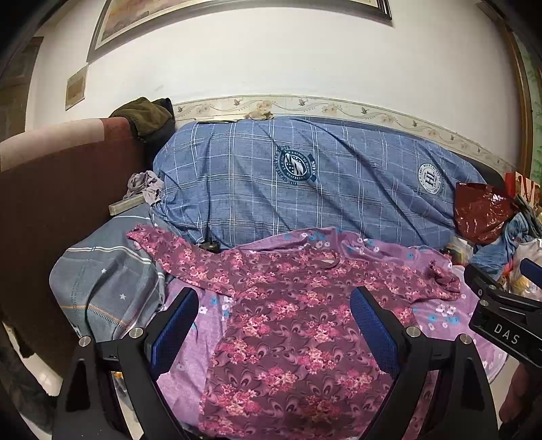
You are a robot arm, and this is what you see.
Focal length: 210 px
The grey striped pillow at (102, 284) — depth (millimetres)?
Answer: 376 millimeters.
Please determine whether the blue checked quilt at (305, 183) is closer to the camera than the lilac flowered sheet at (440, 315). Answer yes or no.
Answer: No.
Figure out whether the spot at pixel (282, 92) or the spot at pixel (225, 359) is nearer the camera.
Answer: The spot at pixel (225, 359).
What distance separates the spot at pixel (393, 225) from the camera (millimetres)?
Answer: 724 millimeters.
